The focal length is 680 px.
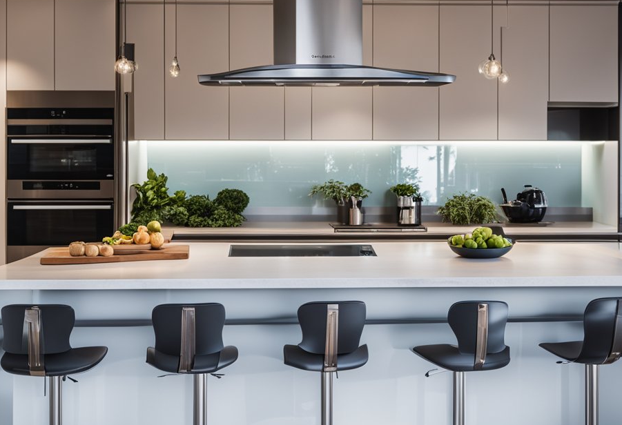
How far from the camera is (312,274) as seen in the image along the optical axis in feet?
9.93

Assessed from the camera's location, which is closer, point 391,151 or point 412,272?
point 412,272

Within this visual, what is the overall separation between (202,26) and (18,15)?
139 cm

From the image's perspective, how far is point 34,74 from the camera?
5.16 metres

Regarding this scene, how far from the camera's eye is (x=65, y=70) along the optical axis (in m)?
5.15

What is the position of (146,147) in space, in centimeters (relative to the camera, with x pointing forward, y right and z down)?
(583, -142, -56)

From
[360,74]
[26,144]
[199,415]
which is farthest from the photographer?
[26,144]

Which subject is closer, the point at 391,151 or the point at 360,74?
the point at 360,74

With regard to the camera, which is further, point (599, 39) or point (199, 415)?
point (599, 39)

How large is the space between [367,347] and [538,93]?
10.7ft

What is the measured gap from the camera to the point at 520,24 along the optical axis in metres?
5.46

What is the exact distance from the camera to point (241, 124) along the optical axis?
5423 mm

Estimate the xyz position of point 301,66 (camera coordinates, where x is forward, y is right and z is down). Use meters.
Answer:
(3.50, -0.05, -0.76)

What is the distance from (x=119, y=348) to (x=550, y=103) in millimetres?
4004

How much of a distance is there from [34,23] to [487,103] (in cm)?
360

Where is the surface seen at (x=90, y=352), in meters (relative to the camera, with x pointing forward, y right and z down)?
(2.92, -0.95, 0.60)

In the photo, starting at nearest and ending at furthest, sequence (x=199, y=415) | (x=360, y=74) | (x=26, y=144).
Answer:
(x=199, y=415), (x=360, y=74), (x=26, y=144)

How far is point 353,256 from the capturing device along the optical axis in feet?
12.5

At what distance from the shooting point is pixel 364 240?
5.09 meters

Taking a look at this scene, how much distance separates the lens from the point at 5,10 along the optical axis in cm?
514

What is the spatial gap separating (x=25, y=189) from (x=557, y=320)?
389 cm

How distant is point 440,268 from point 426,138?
8.06 feet

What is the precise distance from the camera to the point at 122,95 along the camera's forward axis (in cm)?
527
